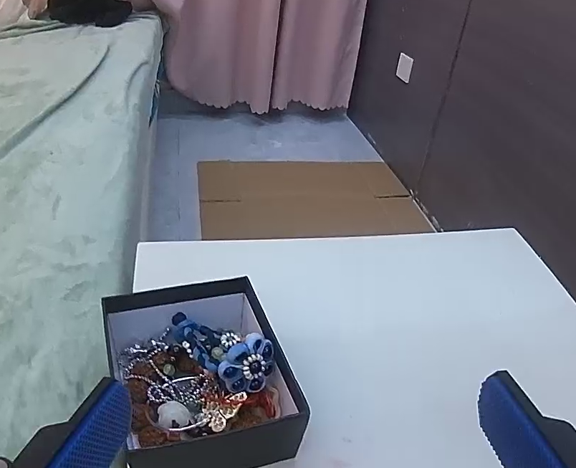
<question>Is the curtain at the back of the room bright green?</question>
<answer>No, the curtain at the back is pink.</answer>
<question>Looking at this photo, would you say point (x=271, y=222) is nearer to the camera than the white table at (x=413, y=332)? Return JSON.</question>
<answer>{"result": false}</answer>
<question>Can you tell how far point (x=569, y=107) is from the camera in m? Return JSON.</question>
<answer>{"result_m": 0.752}</answer>
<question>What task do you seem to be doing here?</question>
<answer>You seem to be handling a box of jewellery on a table, perhaps to move it or to pick something out of it.</answer>
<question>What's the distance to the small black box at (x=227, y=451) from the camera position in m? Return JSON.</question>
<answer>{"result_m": 0.222}</answer>
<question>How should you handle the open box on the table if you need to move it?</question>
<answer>Grip it gently by its sides and keep it level so that nothing inside spills out.</answer>
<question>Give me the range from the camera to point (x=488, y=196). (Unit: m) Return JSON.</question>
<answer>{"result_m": 1.046}</answer>
